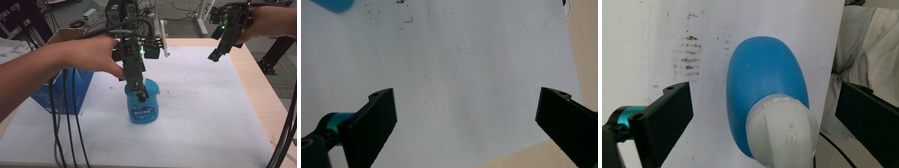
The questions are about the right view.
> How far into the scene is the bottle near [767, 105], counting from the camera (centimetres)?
7 cm.
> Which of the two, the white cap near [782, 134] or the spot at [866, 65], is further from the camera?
The spot at [866, 65].
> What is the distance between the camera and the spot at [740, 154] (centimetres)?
27 cm.
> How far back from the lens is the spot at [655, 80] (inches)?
9 in.
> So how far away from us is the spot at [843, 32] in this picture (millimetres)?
383 mm.
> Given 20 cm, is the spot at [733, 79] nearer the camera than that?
Yes.
